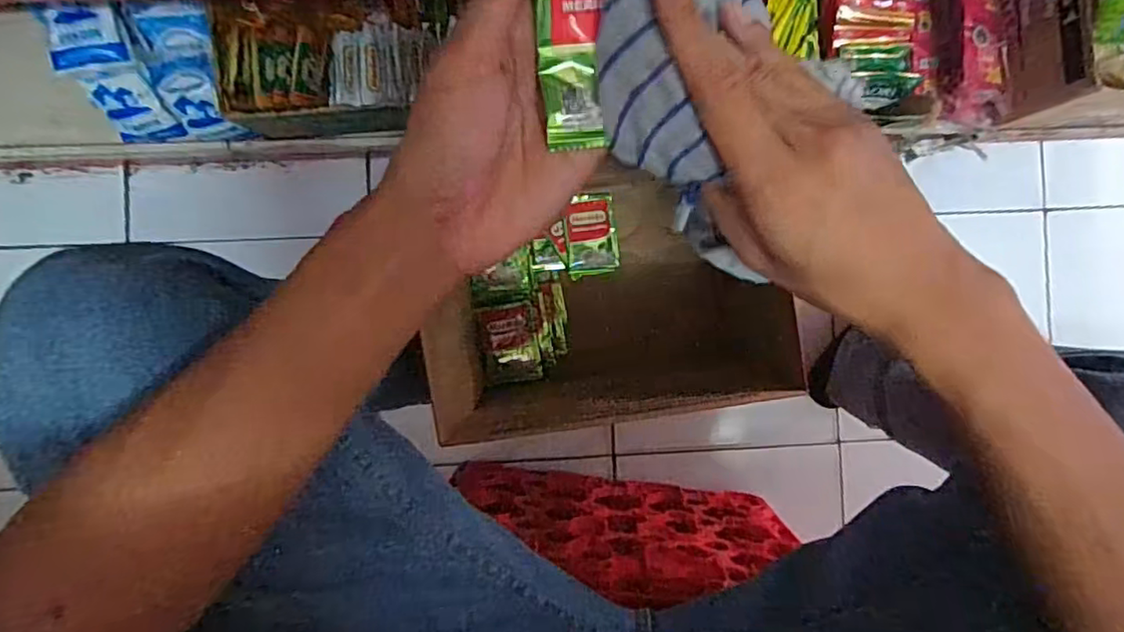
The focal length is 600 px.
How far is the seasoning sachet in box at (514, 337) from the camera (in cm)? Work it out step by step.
Edge pixels: (504, 304), (514, 383)
Real span ≈ 10.2 cm
Span in pixels = √((514 - 504)² + (383 - 304)²) = 80 px
Depth = focal length · real span / span in pixels = 600 · 10.2 / 80 = 76.5 cm
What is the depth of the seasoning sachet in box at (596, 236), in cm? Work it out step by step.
Edge pixels: (587, 194), (595, 275)
Real span ≈ 10.6 cm
Span in pixels = √((595 - 587)² + (275 - 194)²) = 81 px
Depth = focal length · real span / span in pixels = 600 · 10.6 / 81 = 78.5 cm
